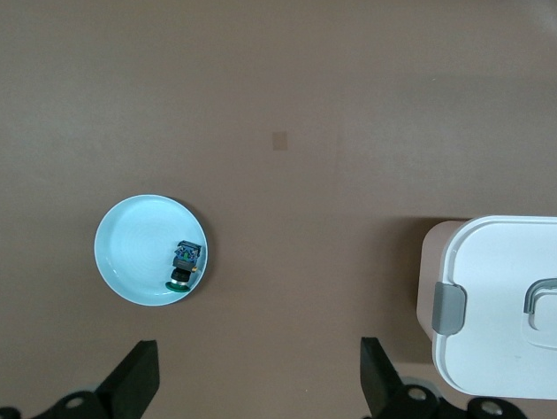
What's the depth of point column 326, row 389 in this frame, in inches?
I'd say 23.5 in.
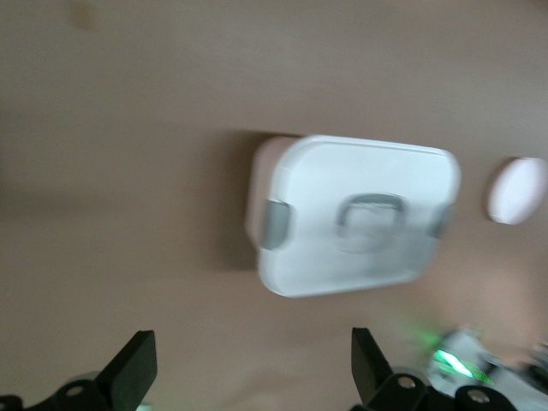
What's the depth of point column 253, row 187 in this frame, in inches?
I'd say 21.1 in.
